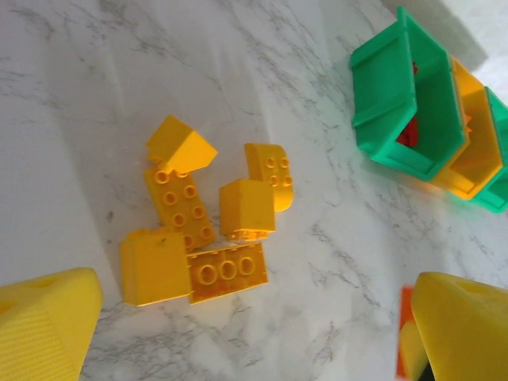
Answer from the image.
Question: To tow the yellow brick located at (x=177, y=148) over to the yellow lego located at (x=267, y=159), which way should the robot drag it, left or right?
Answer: Right

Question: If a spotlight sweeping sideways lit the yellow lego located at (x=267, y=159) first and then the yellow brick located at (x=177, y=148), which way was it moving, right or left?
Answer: Left

